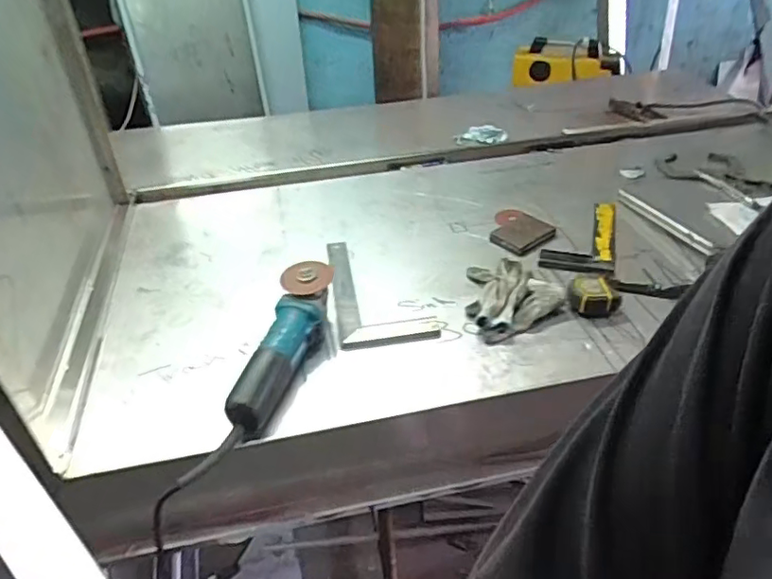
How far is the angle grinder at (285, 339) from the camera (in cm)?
83.3
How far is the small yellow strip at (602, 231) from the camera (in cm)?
108.7
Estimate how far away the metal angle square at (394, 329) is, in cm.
98.4
